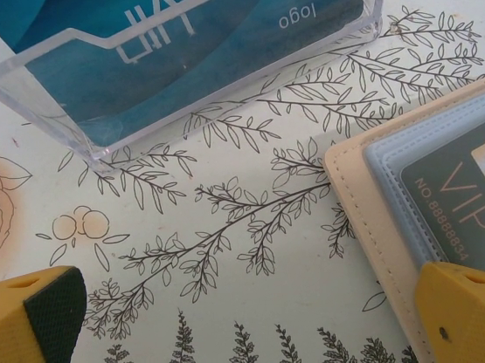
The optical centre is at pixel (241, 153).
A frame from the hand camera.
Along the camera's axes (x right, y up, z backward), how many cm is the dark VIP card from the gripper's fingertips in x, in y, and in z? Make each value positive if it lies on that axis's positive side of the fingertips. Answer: [6.2, 2.5, -0.4]
